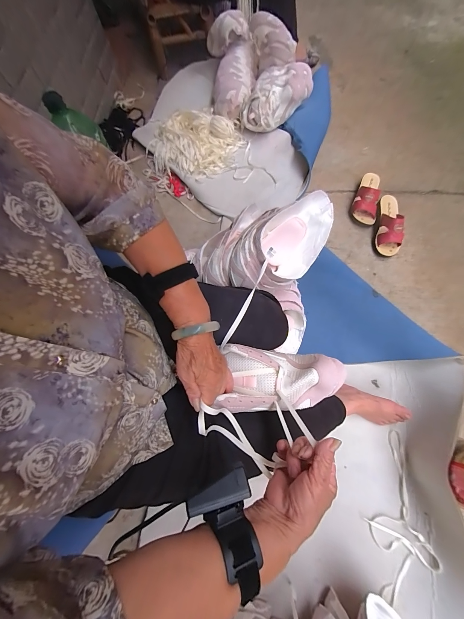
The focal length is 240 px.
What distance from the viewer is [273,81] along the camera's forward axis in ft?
2.989

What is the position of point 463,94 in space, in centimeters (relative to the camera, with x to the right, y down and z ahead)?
(96.2, -89.4, 101.6)

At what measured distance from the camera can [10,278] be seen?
0.553ft

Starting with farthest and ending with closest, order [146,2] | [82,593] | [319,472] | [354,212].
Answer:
[146,2] > [354,212] > [319,472] > [82,593]

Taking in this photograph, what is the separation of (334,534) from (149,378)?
665 mm

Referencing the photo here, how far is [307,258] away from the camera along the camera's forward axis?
0.585 meters

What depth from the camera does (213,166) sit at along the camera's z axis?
95.0 centimetres

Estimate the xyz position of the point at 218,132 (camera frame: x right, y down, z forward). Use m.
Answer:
(-0.054, -0.697, 0.964)

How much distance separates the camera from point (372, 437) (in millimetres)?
675

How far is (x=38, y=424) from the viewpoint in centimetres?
18.3

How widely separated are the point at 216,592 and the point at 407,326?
0.708 m

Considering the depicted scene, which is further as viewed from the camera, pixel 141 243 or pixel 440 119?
pixel 440 119

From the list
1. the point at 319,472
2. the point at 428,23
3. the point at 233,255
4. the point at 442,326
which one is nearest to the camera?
the point at 319,472

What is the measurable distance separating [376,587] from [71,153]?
3.273 feet

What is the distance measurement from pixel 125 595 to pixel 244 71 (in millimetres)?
1341

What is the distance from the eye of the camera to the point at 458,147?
0.968 m

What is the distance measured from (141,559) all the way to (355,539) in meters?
0.648

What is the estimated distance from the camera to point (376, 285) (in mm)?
818

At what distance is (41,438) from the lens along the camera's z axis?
183 millimetres

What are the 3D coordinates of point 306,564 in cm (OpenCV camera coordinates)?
(18.2, 62.4, 59.7)

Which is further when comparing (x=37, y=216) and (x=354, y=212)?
(x=354, y=212)

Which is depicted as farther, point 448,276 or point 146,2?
point 146,2

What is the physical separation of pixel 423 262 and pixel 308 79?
2.610 feet
